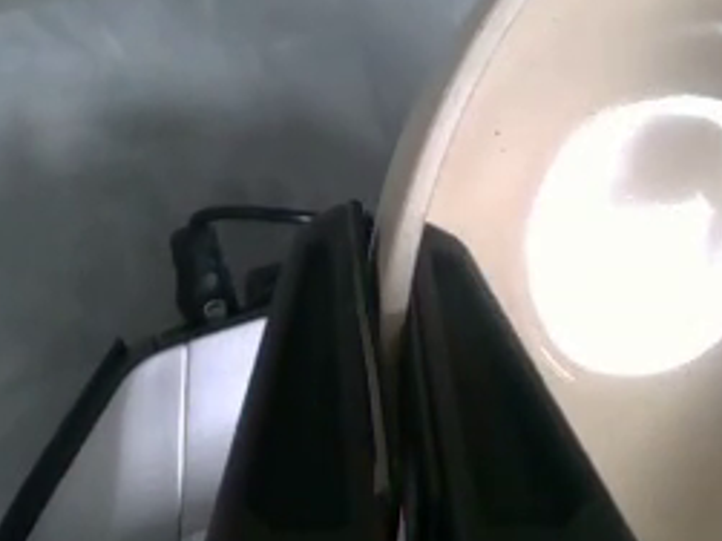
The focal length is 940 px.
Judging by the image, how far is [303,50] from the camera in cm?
66.5

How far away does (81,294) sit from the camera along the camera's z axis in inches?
24.91

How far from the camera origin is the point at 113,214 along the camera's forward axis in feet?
2.079

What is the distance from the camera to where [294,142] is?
66.7 centimetres

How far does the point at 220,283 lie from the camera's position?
0.470 metres

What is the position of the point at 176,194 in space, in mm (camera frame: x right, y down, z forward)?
(-128, -52, 646)

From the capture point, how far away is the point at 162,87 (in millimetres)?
637

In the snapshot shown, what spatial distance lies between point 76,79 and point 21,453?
0.257m

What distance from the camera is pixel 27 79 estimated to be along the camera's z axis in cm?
61.1

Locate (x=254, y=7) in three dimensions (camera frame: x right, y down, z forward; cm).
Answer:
(-7.5, -18.2, 65.3)

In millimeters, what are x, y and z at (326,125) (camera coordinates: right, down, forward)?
(-26, -103, 674)

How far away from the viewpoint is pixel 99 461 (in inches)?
16.88

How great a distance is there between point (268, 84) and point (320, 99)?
39 mm

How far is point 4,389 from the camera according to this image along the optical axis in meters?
0.623
